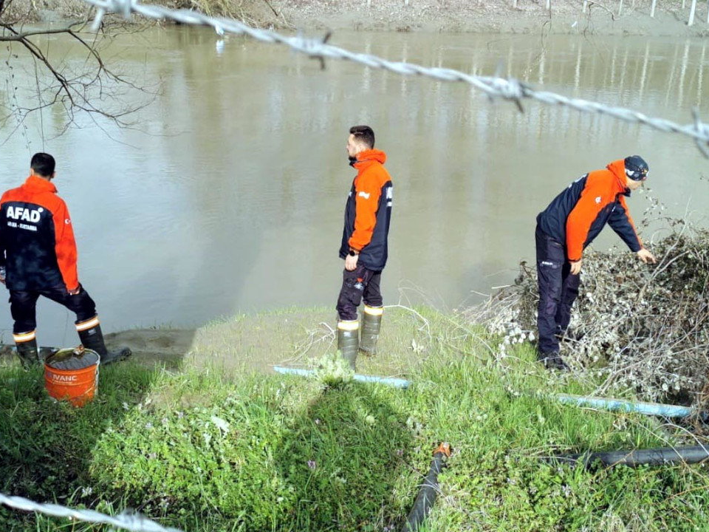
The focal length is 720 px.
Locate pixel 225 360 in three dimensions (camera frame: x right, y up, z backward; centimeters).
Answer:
(-108, -80, -607)

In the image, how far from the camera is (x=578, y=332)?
573 centimetres

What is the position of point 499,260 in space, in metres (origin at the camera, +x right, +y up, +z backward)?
(1.89, 0.07, -9.36)

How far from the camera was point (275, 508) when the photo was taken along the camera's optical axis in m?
3.51

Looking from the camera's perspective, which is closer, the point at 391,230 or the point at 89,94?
the point at 391,230

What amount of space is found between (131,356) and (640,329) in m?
4.21

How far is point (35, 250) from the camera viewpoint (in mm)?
5347

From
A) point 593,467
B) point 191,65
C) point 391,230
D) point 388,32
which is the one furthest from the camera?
point 388,32

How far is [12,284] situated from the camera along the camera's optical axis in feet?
17.9

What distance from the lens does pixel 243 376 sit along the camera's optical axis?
5081mm

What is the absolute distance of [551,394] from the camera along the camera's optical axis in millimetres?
4670

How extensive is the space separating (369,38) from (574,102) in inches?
1107

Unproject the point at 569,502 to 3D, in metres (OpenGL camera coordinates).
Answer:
(1.06, -1.16, -3.52)

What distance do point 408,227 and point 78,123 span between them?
25.7 feet

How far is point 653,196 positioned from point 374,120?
649 cm

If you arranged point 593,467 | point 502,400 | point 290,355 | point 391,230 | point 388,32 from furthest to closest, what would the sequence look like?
point 388,32, point 391,230, point 290,355, point 502,400, point 593,467

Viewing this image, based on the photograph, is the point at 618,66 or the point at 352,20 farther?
the point at 352,20

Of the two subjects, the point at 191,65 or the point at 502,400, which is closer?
the point at 502,400

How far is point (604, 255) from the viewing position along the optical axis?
622cm

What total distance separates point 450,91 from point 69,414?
15.7 metres

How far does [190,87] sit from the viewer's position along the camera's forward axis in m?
17.9

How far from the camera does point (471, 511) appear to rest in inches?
139

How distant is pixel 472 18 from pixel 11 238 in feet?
92.2
